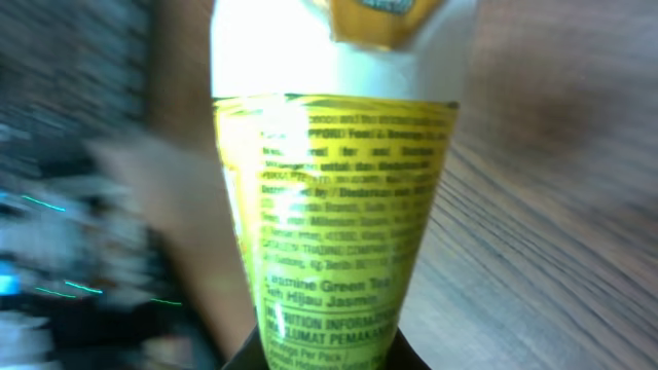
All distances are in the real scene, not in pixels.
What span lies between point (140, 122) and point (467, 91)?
1.460 feet

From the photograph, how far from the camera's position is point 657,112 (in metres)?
0.132

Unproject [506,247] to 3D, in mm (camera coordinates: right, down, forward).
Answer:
(96, 34, 177)

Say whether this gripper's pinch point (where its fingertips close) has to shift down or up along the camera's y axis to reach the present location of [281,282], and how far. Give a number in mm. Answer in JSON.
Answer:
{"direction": "up", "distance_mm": 18}

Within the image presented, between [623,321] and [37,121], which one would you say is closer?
[623,321]

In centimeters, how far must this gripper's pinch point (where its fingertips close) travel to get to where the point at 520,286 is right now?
13.1

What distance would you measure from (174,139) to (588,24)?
0.455m

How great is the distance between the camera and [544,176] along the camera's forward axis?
0.161 m

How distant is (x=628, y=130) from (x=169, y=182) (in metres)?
0.505

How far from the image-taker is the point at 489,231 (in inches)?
7.18

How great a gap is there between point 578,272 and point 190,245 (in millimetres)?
436

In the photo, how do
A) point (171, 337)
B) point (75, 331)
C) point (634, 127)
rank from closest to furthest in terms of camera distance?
point (634, 127), point (75, 331), point (171, 337)

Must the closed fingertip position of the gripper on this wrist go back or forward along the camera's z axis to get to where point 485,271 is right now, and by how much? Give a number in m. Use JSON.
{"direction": "forward", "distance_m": 0.091}

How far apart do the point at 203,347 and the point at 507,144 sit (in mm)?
438

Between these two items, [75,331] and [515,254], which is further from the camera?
[75,331]

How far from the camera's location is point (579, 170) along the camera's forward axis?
0.496 feet

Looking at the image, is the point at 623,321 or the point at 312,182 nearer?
the point at 312,182

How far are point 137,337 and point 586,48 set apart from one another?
51.0 centimetres

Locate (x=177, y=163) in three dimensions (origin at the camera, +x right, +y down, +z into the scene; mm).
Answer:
(-207, -27, 463)

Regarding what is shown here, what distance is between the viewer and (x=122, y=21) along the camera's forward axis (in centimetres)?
38.3

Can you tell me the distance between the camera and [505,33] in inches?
6.53

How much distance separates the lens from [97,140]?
17.42 inches

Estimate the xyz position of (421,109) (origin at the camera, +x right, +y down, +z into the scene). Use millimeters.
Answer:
(18, -14, 62)

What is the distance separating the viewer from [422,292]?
0.710 ft

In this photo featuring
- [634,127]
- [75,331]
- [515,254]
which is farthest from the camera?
[75,331]

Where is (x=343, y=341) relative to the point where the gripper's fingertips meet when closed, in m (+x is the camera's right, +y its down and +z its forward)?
(0.003, -0.007, -0.037)

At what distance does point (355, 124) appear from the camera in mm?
57
